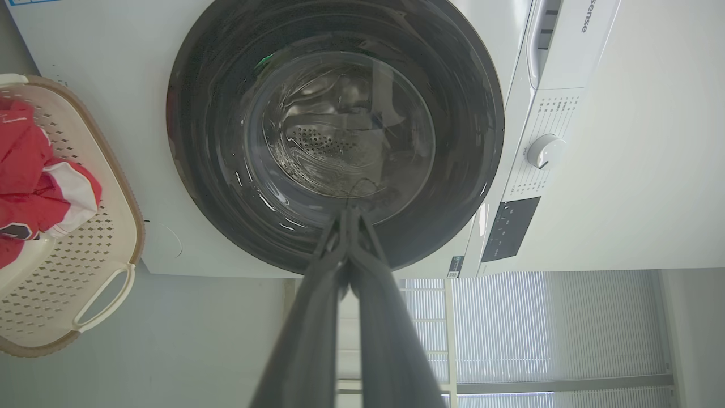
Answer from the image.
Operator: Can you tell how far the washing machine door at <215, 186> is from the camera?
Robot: Approximately 17.9 inches
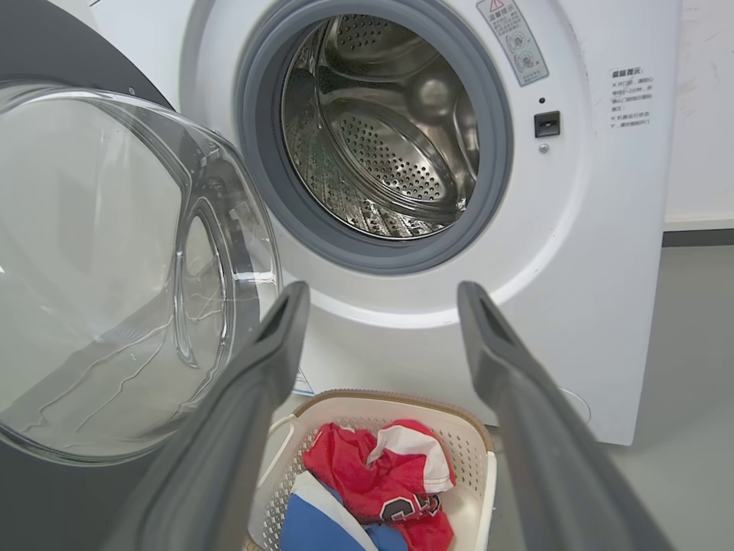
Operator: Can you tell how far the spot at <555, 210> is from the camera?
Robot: Approximately 15.4 inches
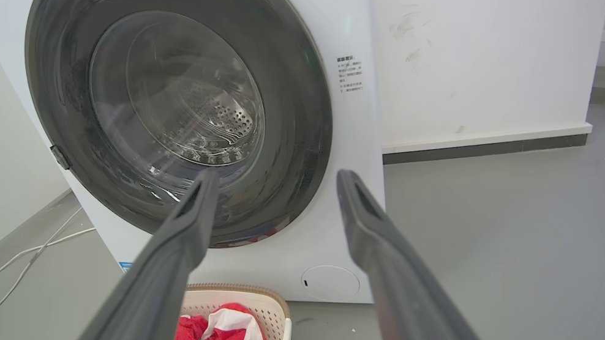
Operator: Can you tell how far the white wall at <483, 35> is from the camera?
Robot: Approximately 35.8 inches
